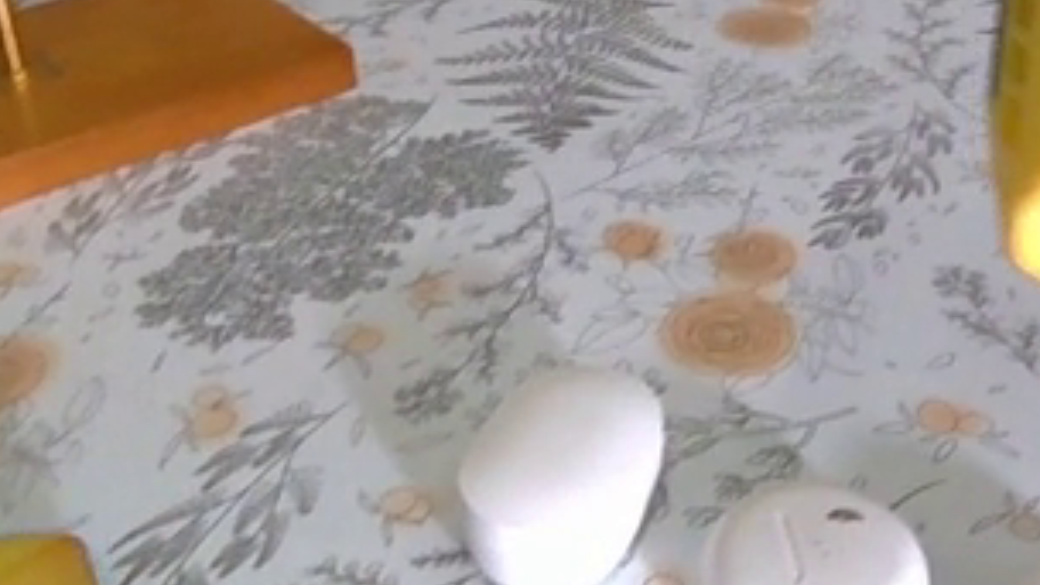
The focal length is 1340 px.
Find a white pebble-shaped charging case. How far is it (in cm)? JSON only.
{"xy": [562, 463], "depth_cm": 30.1}
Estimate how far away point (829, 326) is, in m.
0.390
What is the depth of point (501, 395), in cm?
36.0
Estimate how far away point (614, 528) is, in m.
0.297
